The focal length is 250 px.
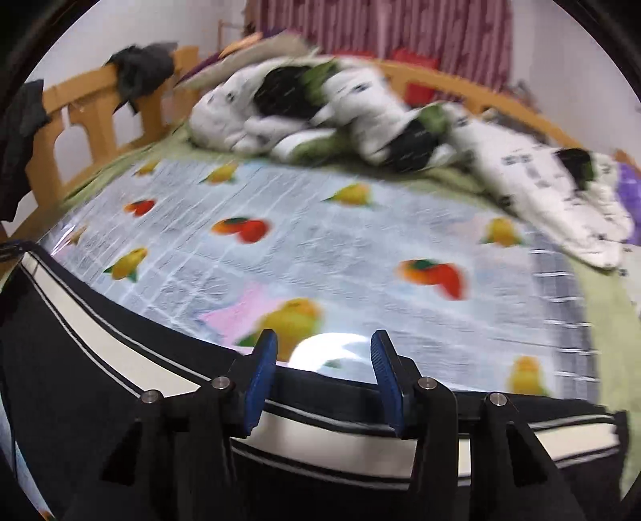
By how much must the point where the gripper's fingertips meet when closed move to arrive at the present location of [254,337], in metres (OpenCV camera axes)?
(-0.063, 0.020, 0.076)

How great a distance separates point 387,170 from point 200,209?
1.137 ft

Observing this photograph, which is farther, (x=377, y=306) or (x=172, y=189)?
(x=172, y=189)

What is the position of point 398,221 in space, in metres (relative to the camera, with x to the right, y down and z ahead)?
(0.101, -0.073, 0.330)

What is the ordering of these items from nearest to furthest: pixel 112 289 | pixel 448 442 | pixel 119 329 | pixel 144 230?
pixel 448 442, pixel 119 329, pixel 112 289, pixel 144 230

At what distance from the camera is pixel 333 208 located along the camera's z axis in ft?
1.128

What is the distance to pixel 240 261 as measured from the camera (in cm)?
26.4

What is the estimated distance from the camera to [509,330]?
21.2cm

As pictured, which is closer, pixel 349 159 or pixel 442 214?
pixel 442 214

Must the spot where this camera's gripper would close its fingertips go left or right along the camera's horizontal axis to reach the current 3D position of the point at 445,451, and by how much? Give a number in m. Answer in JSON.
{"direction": "right", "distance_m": 0.027}

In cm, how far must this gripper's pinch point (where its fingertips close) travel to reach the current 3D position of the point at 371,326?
9.7

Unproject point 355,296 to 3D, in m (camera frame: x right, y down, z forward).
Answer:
(0.029, 0.023, 0.239)

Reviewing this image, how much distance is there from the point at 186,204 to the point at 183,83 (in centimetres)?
47.0

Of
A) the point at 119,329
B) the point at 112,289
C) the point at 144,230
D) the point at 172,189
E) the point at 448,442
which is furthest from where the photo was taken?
the point at 172,189

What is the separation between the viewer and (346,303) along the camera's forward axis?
23.3cm

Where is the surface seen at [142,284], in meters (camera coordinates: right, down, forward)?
(-0.217, 0.014, 0.234)

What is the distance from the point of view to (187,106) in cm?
78.7

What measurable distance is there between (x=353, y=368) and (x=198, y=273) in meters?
0.191

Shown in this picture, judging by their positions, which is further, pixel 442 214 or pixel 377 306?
pixel 442 214

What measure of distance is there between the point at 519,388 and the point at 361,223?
277 mm

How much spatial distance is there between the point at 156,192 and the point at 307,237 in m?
0.339

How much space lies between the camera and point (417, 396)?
6.4 cm

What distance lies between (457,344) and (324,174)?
340 millimetres

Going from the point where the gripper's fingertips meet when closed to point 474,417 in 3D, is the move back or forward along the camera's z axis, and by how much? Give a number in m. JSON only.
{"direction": "back", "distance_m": 0.074}

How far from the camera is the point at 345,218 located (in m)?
0.328

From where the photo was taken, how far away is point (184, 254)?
0.270m

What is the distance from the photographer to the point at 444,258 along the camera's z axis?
283 millimetres
